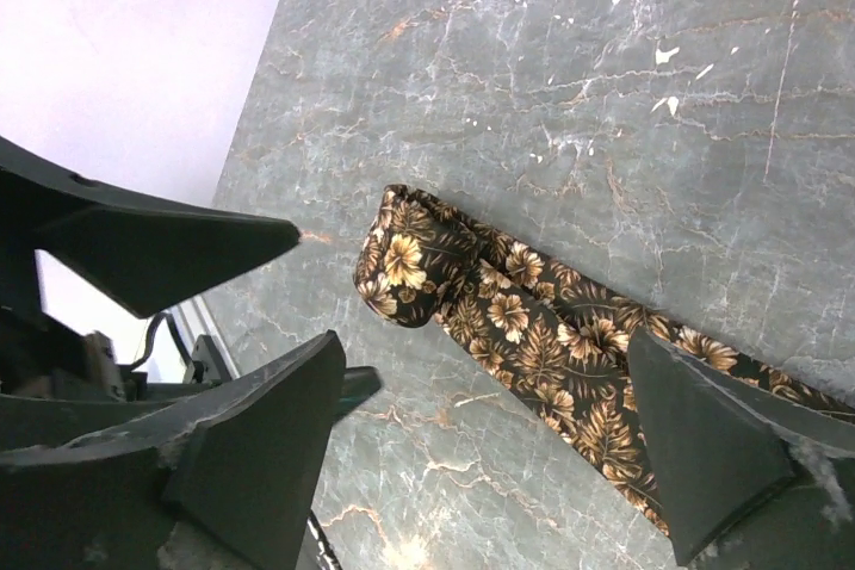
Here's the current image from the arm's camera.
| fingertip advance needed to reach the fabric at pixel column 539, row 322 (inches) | 2.3 |
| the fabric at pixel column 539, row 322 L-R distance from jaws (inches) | right by 1.0 |
